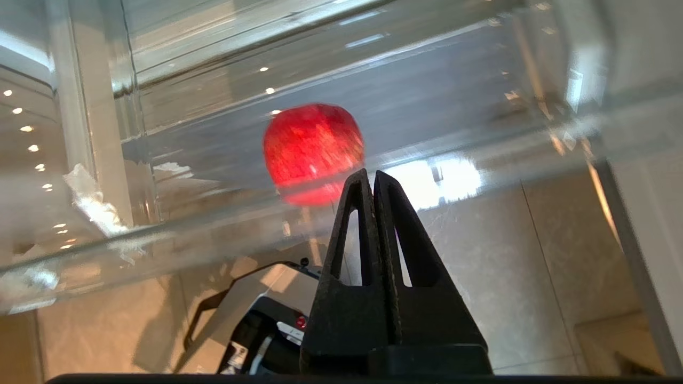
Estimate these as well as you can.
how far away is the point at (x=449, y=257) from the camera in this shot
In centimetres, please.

110.5 cm.

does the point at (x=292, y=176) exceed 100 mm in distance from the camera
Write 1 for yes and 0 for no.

1

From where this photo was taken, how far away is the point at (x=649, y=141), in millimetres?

256 mm.

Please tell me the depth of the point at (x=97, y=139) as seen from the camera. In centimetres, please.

32.7 cm.

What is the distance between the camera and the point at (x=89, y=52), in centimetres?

35.3 cm.

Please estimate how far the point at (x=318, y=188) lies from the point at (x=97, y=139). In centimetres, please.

23.2 cm.

